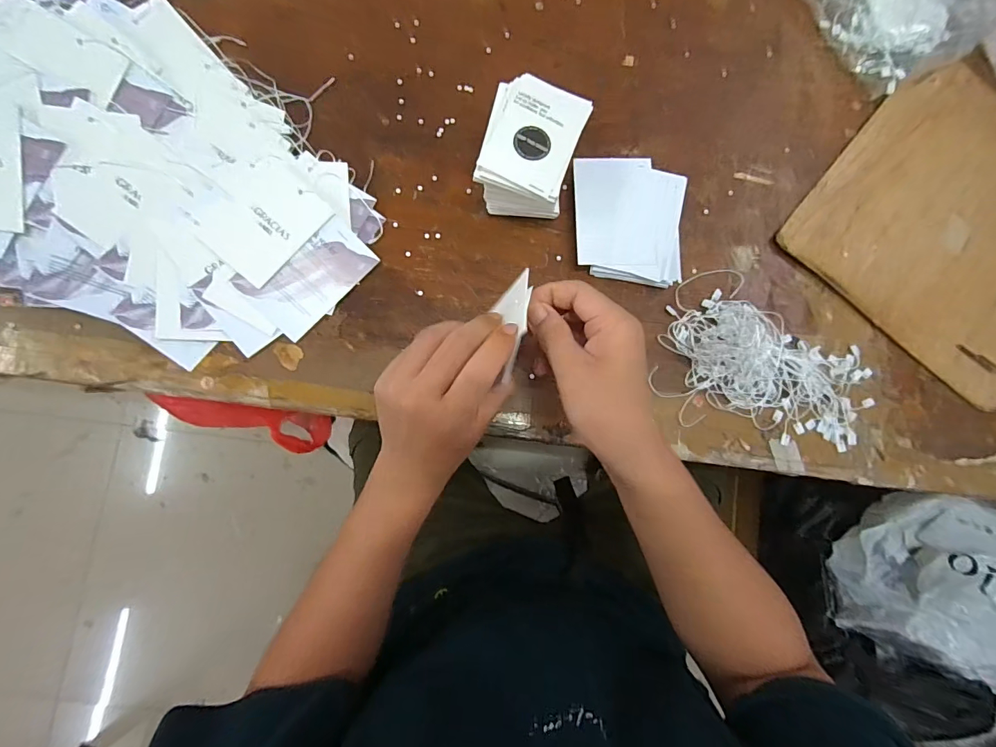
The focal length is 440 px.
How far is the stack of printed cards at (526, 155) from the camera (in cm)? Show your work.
Opposite edges: (541, 79), (497, 215)
Real size ~ 12.2 cm
Size in pixels = sqrt((541 - 497)**2 + (215 - 79)**2) = 143 px
Distance from the camera = focal length * real size / size in pixels = 440 * 12.2 / 143 = 37.5 cm
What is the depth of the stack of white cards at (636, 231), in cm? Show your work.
Opposite edges: (630, 158), (630, 282)
Real size ~ 11.2 cm
Size in pixels = 282 - 158 = 124 px
Distance from the camera = focal length * real size / size in pixels = 440 * 11.2 / 124 = 39.7 cm
